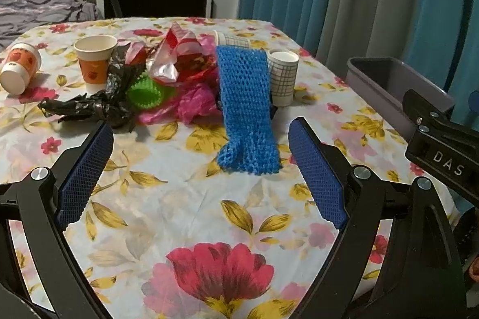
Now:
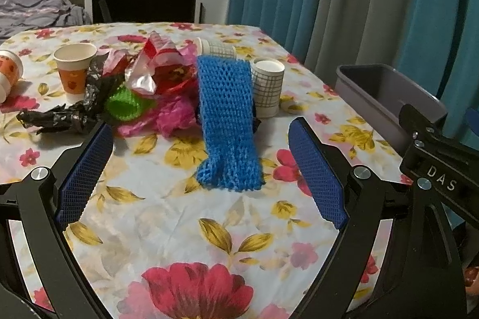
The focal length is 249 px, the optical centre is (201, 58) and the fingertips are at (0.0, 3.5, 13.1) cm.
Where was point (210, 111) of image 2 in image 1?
[231, 98]
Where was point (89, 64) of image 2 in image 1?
[111, 55]
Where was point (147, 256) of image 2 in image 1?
[172, 237]
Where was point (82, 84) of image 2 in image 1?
[103, 74]
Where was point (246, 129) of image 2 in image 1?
[264, 115]
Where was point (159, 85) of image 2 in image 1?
[181, 73]
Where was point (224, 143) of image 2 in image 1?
[243, 128]
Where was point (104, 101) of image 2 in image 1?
[126, 90]
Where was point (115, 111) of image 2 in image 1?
[137, 99]
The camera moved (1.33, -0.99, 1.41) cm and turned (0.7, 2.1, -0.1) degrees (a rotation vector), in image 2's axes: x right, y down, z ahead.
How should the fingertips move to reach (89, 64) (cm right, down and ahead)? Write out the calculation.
In image 1: (111, 55)
Lens distortion: too large to triangulate
Depth by eye ~ 32.5 cm
Right of the camera ~ -15.7 cm
Down from the camera ~ 0.9 cm
From the fingertips = (right, down, depth) - fingertips = (-15.7, 0.9, 32.5) - (0.0, 3.5, 13.1) = (-15.7, -2.6, 19.4) cm
Between the fingers? no
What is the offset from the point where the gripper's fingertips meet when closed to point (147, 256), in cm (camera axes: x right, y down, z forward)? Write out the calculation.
In image 1: (172, 237)
Lens distortion: too large to triangulate
Depth by eye ~ 15.9 cm
Right of the camera ~ -4.6 cm
Down from the camera ~ 16.9 cm
From the fingertips = (right, down, depth) - fingertips = (-4.6, 16.9, 15.9) - (0.0, 3.5, 13.1) = (-4.6, 13.4, 2.8) cm
Between the fingers? no
